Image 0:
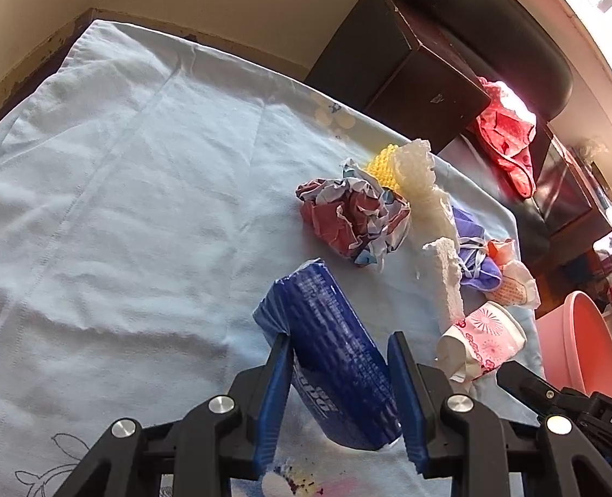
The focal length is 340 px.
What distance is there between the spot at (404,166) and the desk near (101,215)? 21.1 centimetres
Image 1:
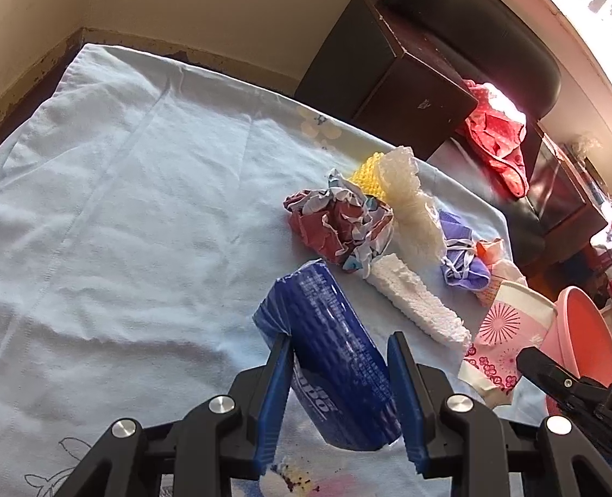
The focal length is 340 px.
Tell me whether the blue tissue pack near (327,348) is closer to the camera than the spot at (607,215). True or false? true
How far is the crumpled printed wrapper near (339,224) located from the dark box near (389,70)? 41.0 centimetres
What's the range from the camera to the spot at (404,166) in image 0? 24.3 centimetres
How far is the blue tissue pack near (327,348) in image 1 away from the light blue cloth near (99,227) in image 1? 15.3 centimetres
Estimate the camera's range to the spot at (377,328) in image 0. 21.2 centimetres
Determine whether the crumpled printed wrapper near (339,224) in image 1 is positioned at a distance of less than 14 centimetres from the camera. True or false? false
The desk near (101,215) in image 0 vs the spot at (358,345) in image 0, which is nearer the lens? the spot at (358,345) in image 0
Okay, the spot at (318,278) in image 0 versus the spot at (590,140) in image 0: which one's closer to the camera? the spot at (318,278) in image 0
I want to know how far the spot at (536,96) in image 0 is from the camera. 92.6 centimetres
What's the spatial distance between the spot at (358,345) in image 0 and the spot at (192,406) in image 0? 8.5 centimetres
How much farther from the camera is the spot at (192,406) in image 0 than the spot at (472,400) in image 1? 6.5 centimetres
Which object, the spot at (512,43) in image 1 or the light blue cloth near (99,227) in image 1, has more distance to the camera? the spot at (512,43) in image 1
